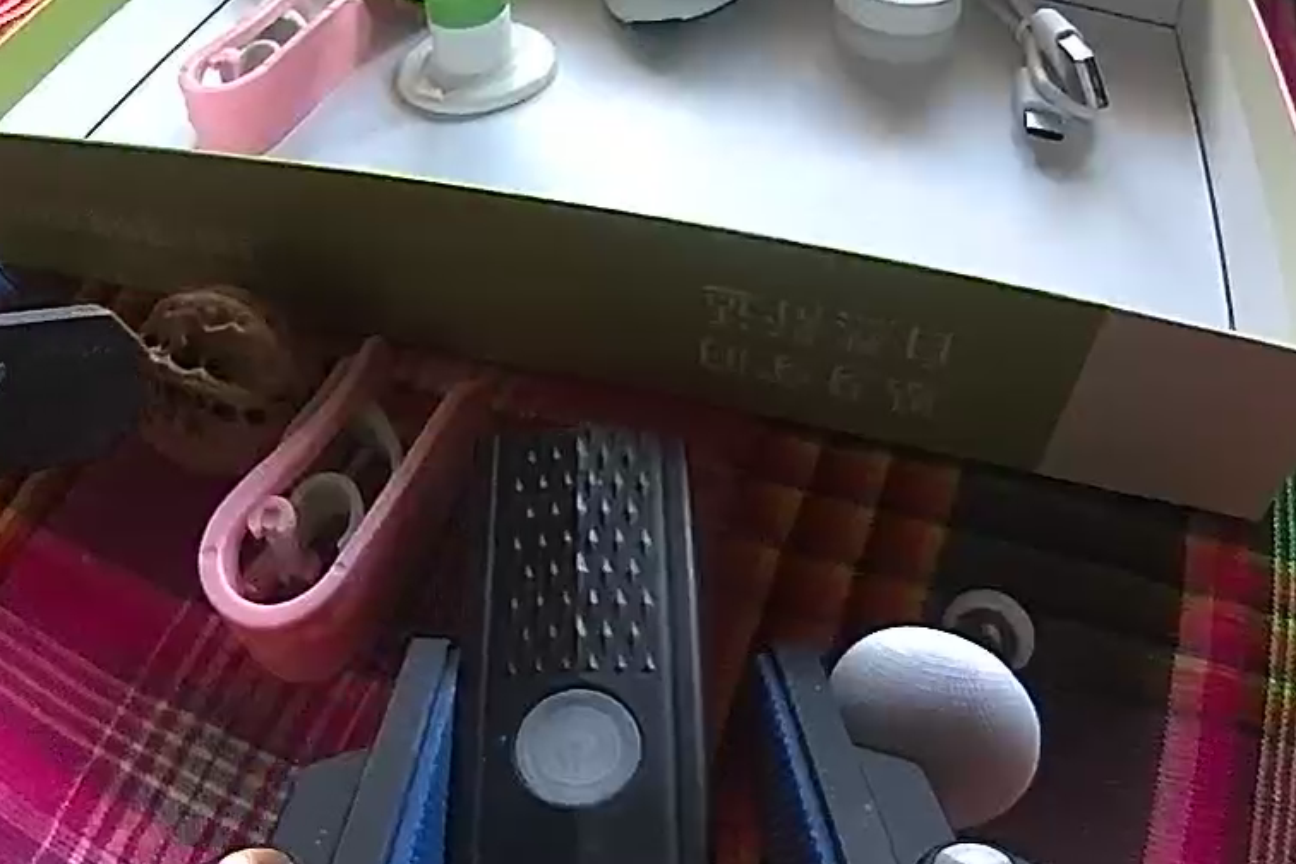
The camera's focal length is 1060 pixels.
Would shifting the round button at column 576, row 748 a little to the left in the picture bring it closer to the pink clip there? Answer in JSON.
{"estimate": "yes"}
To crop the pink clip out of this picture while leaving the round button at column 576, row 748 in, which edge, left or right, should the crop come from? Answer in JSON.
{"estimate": "left"}
